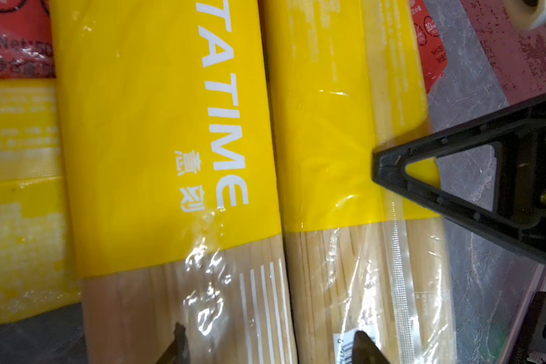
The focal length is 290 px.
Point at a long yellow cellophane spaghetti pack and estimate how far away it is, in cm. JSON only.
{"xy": [164, 98], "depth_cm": 10.9}
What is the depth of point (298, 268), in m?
0.14
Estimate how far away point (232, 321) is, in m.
0.12
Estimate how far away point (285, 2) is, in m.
0.14
